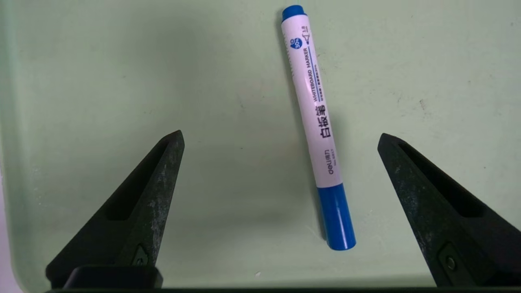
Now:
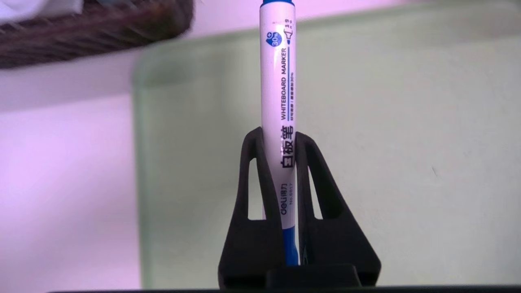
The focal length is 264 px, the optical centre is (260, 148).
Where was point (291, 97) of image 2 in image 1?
moved
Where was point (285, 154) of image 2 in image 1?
moved
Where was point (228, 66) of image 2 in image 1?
out of view
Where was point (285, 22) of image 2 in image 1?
moved
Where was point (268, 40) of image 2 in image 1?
moved
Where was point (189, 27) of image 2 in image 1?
out of view
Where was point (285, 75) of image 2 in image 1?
moved
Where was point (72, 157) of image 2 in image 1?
out of view
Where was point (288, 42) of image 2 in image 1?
moved
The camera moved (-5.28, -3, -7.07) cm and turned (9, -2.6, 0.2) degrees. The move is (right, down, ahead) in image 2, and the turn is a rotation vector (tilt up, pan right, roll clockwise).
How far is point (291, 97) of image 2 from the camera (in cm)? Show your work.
Same point in image 1: it moved, so can't triangulate
Estimated depth: about 11.5 cm
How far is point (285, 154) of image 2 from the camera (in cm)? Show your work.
Same point in image 1: it moved, so can't triangulate
Estimated depth: about 11.7 cm
